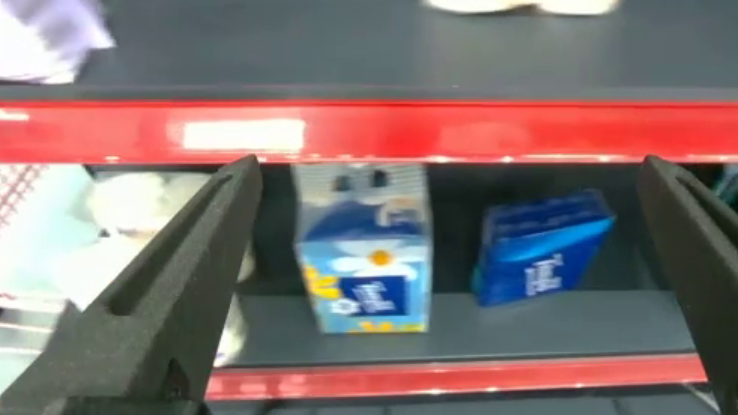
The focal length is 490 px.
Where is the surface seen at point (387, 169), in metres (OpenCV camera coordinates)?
(0.019, -0.039, 0.509)

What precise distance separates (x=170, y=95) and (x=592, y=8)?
0.304m

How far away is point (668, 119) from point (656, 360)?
1.435ft

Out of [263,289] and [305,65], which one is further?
[263,289]

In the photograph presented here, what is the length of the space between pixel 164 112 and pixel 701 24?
0.385 meters

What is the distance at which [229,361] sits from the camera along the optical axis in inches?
25.44

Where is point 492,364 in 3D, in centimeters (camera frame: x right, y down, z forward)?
(15.6, 19.9, 61.9)

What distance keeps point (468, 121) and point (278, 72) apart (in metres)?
0.127

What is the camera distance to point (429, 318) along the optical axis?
660 millimetres

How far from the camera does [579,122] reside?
303 millimetres

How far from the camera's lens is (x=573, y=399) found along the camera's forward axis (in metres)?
0.950

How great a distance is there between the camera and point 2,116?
0.322m

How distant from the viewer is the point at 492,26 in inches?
13.92

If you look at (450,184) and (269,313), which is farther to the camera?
(450,184)

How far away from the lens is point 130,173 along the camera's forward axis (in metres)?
0.635

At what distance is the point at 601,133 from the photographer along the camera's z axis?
0.303 metres

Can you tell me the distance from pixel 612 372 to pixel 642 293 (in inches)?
4.93

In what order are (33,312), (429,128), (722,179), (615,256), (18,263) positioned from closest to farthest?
(429,128) < (722,179) < (615,256) < (18,263) < (33,312)

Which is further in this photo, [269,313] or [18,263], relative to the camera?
[18,263]

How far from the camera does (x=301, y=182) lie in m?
0.513

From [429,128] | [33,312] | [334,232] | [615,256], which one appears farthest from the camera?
[33,312]

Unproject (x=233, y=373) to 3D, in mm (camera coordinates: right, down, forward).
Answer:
(-168, 208, 642)

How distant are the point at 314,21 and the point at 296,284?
425 millimetres
